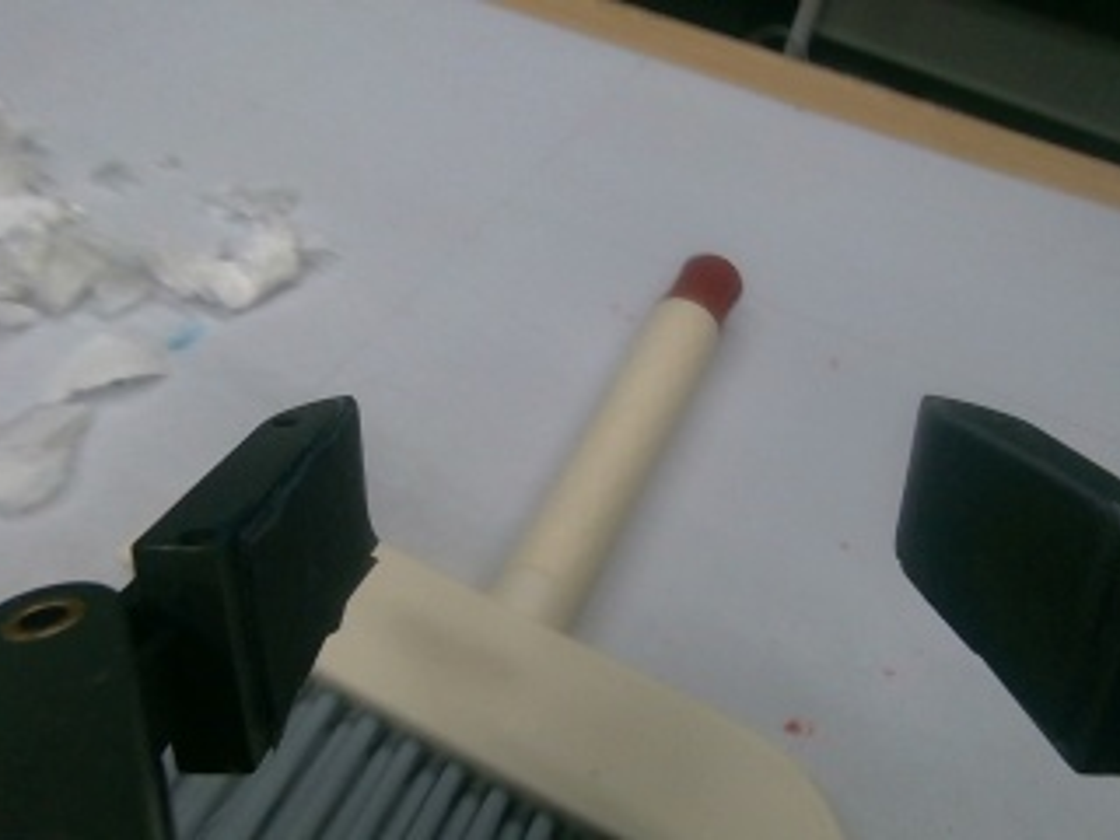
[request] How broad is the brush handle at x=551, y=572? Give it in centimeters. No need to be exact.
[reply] ~2 cm
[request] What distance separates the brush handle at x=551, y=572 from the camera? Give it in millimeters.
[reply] ~192 mm
